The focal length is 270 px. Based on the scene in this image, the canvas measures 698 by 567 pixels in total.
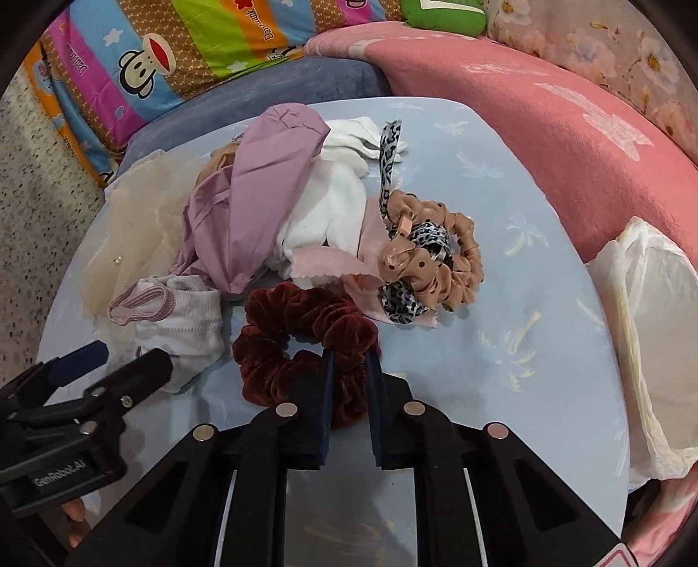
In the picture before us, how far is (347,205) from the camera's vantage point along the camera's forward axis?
16.5cm

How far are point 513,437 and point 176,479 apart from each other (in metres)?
0.097

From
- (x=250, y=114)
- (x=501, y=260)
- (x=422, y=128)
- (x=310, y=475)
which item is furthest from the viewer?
(x=250, y=114)

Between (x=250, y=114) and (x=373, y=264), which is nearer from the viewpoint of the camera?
(x=373, y=264)

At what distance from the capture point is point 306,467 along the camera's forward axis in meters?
0.065

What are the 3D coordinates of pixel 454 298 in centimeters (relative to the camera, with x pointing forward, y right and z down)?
(12.4, 5.0, 0.3)

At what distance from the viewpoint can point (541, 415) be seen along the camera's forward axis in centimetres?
10.8

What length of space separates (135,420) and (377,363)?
177 millimetres

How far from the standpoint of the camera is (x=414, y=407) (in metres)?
0.078

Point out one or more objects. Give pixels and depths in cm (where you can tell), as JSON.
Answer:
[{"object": "dark red velvet scrunchie", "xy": [302, 333], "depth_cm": 13.5}, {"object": "pink fabric scrap", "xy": [331, 261], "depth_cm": 12.6}, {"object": "leopard-print band", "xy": [388, 156]}, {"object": "pale blue table", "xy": [501, 349], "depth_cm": 13.1}]

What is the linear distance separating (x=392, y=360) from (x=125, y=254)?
0.665 feet

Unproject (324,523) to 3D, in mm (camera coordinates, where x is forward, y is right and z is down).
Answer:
(98, -13, 115)

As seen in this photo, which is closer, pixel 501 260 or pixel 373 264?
pixel 373 264

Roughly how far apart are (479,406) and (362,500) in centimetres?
7.6

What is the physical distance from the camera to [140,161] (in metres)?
0.160

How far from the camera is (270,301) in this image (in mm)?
134

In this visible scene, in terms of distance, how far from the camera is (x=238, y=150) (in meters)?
0.143

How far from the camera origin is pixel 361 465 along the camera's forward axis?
0.112 meters
